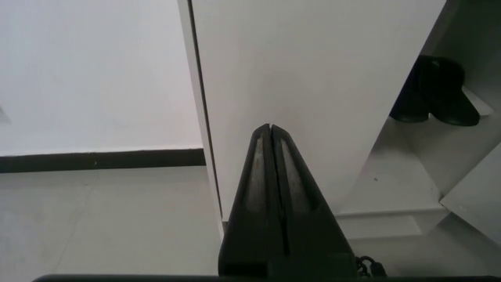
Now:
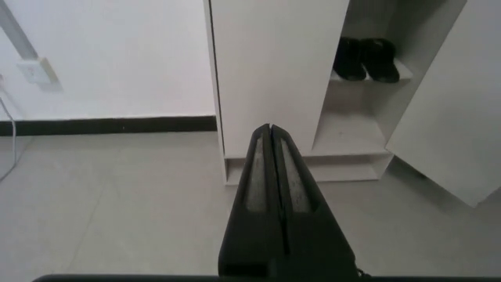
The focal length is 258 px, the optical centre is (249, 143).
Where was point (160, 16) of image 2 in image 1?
[126, 25]
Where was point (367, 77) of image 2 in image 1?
[429, 116]
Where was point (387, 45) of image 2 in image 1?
[452, 66]
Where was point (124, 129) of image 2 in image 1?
[94, 165]
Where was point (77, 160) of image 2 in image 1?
[32, 208]
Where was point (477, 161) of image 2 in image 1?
out of view
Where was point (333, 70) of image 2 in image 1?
hidden
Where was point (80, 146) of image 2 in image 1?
[38, 188]
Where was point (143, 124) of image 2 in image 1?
[118, 160]
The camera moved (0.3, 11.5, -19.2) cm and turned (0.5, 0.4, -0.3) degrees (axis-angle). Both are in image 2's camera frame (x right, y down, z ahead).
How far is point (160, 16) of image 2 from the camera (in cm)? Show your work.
Match in image 1: (126, 25)
Lens distortion: small
Corrected for the turn = (126, 25) rotated by (-0.5, -0.4, 0.3) degrees = (125, 27)
Disparity in x = 125 − 160 = -35 px
Pixels from centre = 125 − 249 = -124 px
Depth = (focal length × move right − pixels from centre × move ahead) / disparity = (258 × 0.3 − (-124) × (-19.2)) / (-35) = (77.4 − 2380.8) / (-35) = -2303.4 / (-35) = 65.8 cm
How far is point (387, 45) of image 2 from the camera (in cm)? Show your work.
Match in image 1: (452, 66)
Lens distortion: small
Corrected for the turn = (452, 66) rotated by (-0.5, -0.4, 0.3) degrees = (449, 70)
Disparity in x = 449 − 387 = 62 px
Pixels from centre = 449 − 249 = 200 px
Depth = (focal length × move right − pixels from centre × move ahead) / disparity = (258 × 0.3 − 200 × (-19.2)) / 62 = (77.4 − (-3840)) / 62 = 3917.4 / 62 = 63.2 cm
